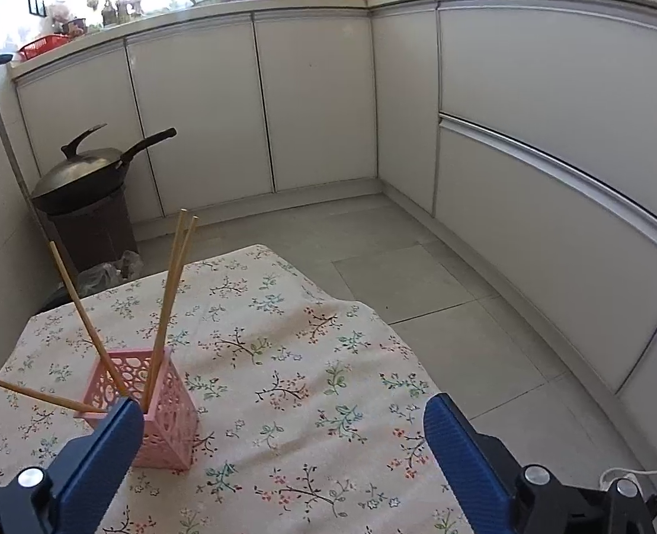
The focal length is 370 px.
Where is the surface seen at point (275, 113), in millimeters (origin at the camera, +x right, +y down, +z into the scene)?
(-165, -515, 1137)

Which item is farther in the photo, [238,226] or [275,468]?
[238,226]

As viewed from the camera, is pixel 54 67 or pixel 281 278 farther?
pixel 54 67

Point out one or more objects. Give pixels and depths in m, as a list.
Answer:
- cabinets (557,146): 0.568 m

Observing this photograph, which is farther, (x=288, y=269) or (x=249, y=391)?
(x=288, y=269)

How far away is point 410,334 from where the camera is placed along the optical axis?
79.8 centimetres

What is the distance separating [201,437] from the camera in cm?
31.6

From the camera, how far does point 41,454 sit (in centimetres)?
27.0

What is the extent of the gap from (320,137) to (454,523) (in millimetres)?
1206

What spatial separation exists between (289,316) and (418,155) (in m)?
0.815

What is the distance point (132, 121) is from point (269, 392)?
3.352ft

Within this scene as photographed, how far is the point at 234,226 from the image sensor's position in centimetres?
127.7

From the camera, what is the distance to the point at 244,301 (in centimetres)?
48.2

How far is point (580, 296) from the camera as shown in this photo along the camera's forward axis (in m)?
0.588

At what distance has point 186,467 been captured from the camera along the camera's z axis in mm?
281

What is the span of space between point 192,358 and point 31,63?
3.676ft

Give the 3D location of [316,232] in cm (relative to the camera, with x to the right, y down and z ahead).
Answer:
(-4.1, -11.7, 121.8)

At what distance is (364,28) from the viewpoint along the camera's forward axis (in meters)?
1.060
